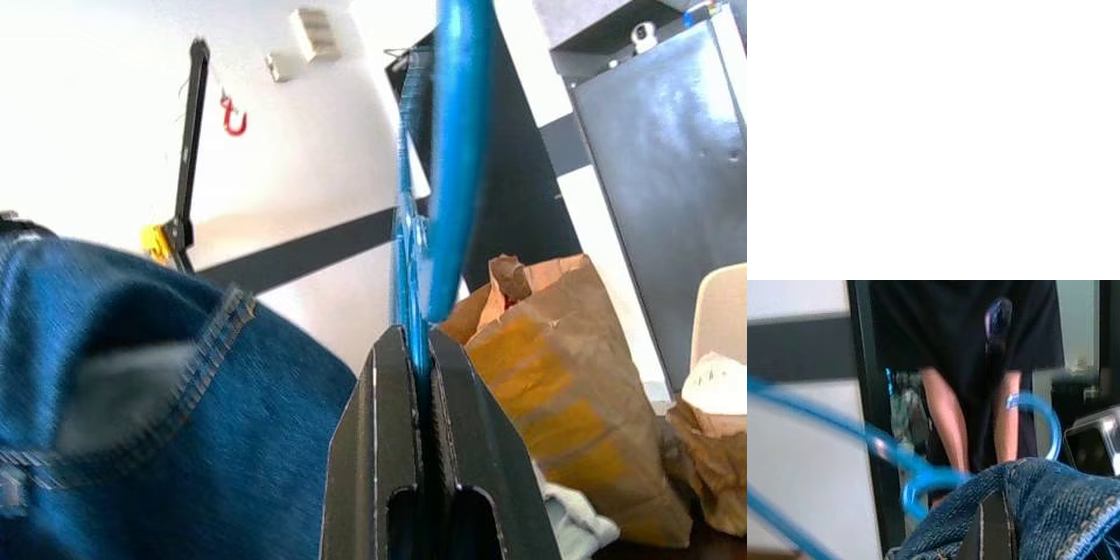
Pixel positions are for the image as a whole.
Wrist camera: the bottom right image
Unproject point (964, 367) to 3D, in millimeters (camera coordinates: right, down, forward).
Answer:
(76, -124, 1034)

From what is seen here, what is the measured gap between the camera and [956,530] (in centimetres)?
11.6

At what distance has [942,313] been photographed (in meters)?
1.03

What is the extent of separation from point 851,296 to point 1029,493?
1276 mm

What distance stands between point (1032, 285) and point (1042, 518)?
3.274 ft

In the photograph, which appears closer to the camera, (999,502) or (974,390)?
(999,502)

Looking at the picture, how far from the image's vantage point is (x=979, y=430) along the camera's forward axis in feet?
3.45

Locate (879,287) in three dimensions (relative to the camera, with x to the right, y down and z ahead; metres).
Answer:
(-0.129, -0.321, 1.098)

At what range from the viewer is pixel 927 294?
3.421ft

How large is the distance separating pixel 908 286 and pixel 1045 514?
1.04 m

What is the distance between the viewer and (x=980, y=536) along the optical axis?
0.08 meters

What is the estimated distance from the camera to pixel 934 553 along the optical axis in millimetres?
115

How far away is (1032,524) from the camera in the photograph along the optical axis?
0.08m

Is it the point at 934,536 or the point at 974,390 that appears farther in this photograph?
the point at 974,390

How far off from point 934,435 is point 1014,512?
1.00 metres

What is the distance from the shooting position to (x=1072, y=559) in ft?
0.21
